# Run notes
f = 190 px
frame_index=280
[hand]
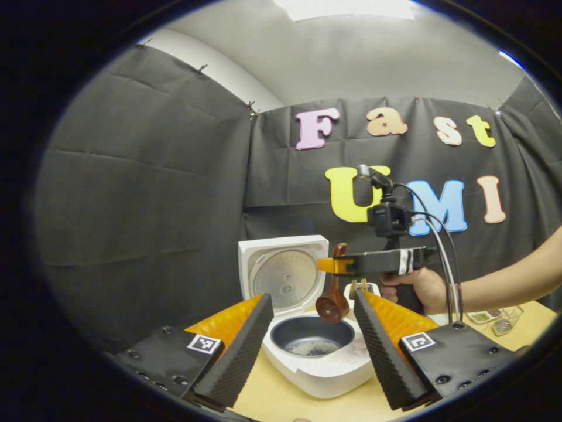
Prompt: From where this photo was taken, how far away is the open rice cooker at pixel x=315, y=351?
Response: 42.7 cm

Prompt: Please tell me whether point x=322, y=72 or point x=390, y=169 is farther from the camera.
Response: point x=322, y=72

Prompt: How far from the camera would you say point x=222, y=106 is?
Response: 102.9 cm

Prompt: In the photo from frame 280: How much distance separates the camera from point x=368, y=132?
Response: 93.4 cm

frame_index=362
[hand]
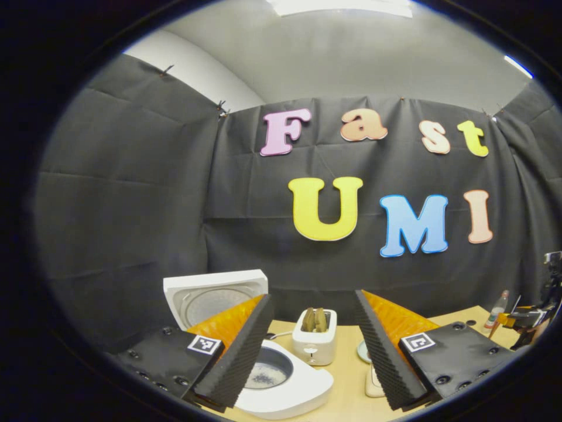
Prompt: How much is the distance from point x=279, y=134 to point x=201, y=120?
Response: 55.5 cm

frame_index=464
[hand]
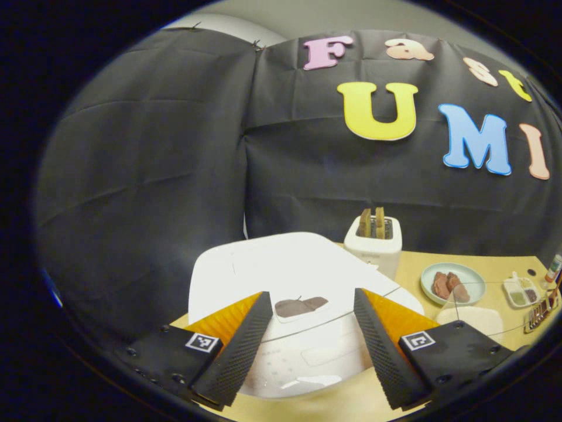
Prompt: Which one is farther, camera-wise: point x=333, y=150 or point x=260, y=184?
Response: point x=260, y=184

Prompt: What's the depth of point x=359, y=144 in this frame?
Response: 66.5 cm

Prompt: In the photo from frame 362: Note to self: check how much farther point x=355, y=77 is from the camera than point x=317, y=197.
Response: 83.9 cm

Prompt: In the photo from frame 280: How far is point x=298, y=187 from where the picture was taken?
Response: 106.9 cm

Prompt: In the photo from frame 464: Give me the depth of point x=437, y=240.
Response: 57.4 cm

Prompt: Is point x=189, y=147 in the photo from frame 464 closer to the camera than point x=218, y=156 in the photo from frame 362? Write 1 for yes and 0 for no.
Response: 1

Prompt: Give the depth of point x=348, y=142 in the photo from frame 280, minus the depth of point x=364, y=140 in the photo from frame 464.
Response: 33.1 cm

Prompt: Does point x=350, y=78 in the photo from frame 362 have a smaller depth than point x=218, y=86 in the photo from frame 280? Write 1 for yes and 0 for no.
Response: 0

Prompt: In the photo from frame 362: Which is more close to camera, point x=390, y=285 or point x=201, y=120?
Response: point x=390, y=285

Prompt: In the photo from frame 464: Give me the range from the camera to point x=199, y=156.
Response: 79.0 cm

